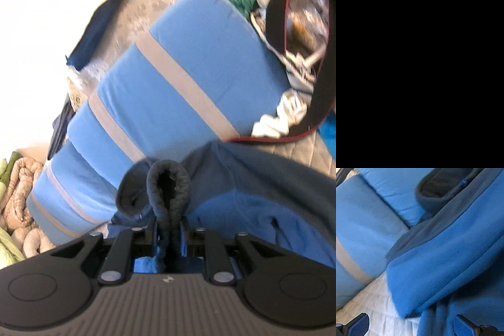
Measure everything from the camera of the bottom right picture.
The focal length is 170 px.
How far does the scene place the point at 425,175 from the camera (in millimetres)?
404

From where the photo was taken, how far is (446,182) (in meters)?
0.386

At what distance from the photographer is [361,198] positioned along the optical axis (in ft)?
1.493

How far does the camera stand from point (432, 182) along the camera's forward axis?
1.261ft

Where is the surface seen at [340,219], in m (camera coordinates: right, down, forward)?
(-0.237, -0.106, 0.454)

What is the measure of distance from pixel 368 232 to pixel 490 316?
39.6 centimetres

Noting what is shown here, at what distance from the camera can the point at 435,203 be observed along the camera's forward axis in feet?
1.044

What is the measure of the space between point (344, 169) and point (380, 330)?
1.844ft

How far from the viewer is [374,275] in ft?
1.627

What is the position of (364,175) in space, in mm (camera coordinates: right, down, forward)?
(-164, -242, 448)

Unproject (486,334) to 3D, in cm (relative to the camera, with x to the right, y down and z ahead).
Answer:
(4.0, 4.6, 8.1)

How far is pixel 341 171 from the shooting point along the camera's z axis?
0.516m

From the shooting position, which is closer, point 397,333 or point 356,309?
point 397,333

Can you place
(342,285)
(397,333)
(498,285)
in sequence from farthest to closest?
1. (342,285)
2. (397,333)
3. (498,285)

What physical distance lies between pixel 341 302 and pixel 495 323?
20.94 inches

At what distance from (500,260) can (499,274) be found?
22 millimetres

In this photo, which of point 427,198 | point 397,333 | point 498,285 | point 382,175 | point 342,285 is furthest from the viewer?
point 342,285

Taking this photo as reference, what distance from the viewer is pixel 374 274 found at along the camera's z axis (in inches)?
19.48

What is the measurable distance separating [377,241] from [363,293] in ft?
0.572

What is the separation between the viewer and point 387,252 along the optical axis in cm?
46.1

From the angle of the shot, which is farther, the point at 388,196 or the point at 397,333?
the point at 388,196

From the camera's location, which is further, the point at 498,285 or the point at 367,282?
the point at 367,282

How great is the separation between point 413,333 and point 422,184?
1.034 ft
